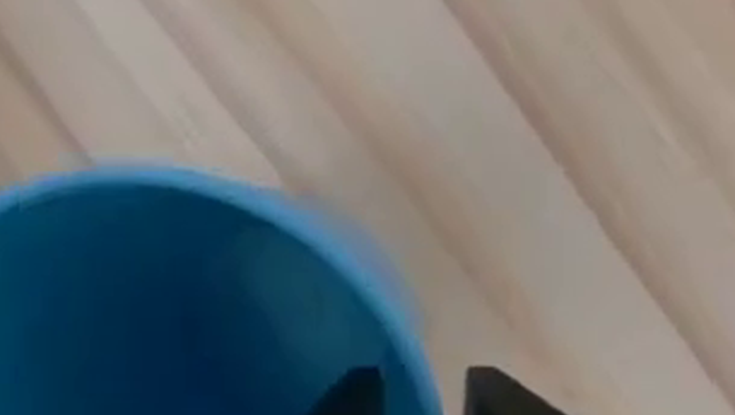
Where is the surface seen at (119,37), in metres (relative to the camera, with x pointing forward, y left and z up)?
(0.197, 0.062, 0.042)

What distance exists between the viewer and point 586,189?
189 mm

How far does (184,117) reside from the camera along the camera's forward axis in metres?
0.197

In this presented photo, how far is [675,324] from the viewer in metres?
0.189

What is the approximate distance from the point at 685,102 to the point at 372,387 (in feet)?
0.406

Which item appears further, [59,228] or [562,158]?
[562,158]

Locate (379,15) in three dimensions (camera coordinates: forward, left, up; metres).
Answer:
(0.191, -0.003, 0.045)

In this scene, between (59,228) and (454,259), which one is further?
(454,259)

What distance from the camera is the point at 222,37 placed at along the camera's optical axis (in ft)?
0.639

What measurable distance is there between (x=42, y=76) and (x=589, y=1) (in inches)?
5.32

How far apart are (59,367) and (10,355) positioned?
1.4 centimetres

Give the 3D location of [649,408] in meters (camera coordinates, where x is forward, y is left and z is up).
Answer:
(0.191, -0.069, -0.050)

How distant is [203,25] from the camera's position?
0.195 meters

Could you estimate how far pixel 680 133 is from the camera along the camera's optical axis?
186mm

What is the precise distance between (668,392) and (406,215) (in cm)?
7.7

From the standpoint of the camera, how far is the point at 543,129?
7.44 inches

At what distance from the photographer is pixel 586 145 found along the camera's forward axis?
0.188m

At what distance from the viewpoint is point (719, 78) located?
0.185 meters

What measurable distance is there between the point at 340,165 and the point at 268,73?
28 millimetres

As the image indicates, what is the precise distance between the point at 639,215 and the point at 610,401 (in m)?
0.046
